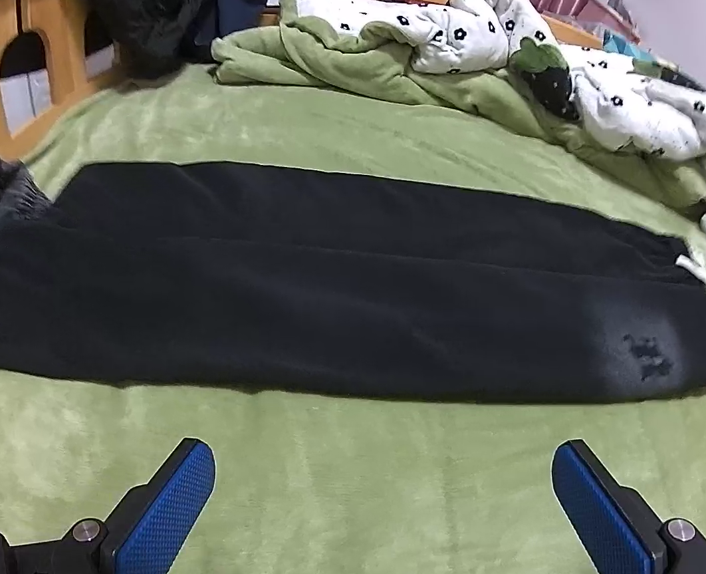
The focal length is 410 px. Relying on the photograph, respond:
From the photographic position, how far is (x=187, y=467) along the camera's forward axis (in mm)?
92

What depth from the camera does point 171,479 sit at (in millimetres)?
84

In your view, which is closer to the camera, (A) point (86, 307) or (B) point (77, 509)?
(B) point (77, 509)

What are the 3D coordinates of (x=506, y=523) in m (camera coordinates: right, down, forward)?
(0.106, 0.164, 0.237)

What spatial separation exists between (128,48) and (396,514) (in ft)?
2.974

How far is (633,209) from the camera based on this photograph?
2.098 feet

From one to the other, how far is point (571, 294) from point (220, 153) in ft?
1.588

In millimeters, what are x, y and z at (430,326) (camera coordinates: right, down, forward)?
(65, 33, 338)

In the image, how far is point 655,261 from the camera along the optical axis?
0.493m

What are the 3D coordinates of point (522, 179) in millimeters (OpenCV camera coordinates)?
(269, -179, 607)

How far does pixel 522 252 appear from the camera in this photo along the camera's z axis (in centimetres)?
45.8

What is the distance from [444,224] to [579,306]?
0.182 metres

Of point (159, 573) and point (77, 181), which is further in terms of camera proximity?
point (77, 181)

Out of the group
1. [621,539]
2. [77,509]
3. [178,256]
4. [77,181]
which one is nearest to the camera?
[621,539]

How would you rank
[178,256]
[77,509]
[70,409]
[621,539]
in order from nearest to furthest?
[621,539] < [77,509] < [70,409] < [178,256]

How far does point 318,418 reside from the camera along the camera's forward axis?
28.4 cm

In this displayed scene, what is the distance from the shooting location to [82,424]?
0.247 m

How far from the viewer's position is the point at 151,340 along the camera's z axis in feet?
0.980

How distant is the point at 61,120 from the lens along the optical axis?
0.563 meters

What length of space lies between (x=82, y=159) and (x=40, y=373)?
0.395 m

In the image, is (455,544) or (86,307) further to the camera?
(86,307)

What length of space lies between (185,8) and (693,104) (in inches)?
41.94

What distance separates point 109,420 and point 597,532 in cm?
30.4
